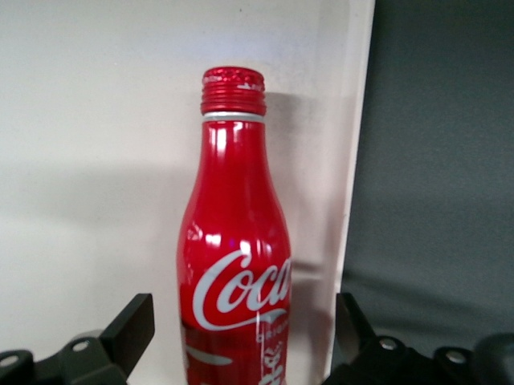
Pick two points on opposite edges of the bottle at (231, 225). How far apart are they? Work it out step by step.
True size ≈ 4.3 cm
Opposite edges: (181, 225), (285, 225)
Size in pixels = 285 − 181 = 104 px
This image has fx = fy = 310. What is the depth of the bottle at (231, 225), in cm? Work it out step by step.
Distance = focal length × true size / size in pixels = 310 × 4.3 / 104 = 12.8 cm
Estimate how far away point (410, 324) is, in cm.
16.9
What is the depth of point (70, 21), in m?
0.17
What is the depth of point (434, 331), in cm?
16.7
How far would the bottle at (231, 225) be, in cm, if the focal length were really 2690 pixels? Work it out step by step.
Distance = focal length × true size / size in pixels = 2690 × 4.3 / 104 = 111.2 cm
